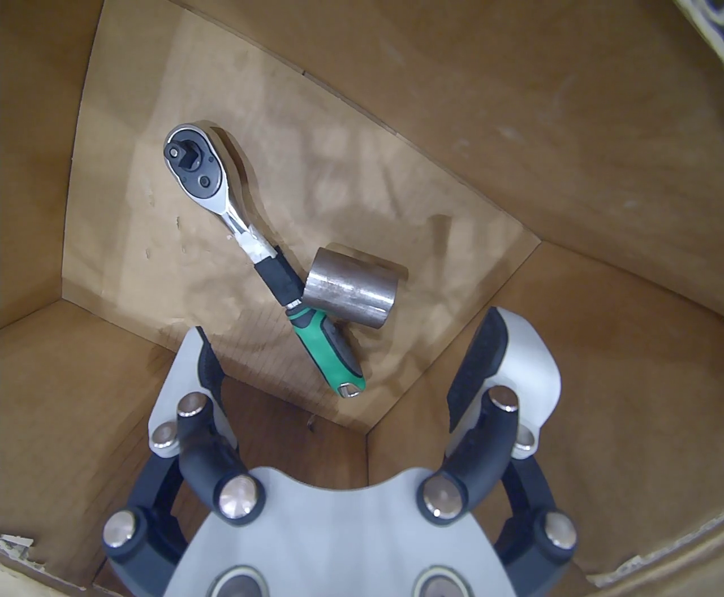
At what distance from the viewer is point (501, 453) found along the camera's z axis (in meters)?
0.06

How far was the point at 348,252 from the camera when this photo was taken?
0.604 feet

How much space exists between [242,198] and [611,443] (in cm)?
21.2

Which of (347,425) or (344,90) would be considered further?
(347,425)

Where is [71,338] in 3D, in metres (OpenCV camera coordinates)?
(-0.194, 0.027, 0.178)

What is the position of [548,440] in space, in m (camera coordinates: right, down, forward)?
(0.088, 0.064, 0.119)

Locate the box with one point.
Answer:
(509, 85)

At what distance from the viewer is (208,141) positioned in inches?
5.54

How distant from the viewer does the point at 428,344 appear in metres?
0.21

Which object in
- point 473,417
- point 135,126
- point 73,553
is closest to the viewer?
point 473,417

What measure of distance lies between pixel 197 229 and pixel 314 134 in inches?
3.87

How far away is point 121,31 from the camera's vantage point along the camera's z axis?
0.13 meters

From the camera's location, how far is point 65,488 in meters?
0.12

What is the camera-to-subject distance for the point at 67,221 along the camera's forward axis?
0.17m

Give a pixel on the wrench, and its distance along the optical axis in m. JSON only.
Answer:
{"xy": [225, 192], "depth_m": 0.151}

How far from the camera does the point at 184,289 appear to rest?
0.650 feet

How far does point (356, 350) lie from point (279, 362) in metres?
0.07

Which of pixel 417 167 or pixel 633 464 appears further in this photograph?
pixel 417 167

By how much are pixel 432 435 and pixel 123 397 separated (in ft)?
0.67
